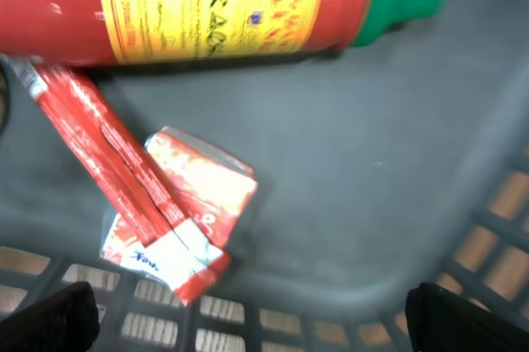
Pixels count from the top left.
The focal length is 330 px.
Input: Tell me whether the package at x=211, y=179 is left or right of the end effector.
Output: left
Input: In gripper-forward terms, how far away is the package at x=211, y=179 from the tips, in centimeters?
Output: about 7.1 cm
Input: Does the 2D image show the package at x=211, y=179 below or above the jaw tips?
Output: above
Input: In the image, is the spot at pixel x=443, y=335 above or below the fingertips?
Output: below
